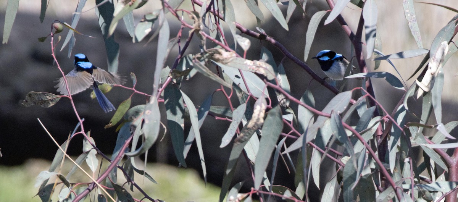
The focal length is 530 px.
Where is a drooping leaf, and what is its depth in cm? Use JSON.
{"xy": [195, 130], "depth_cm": 83.2}
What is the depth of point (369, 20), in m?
0.893
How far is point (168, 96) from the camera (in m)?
0.865
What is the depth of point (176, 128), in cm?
87.5
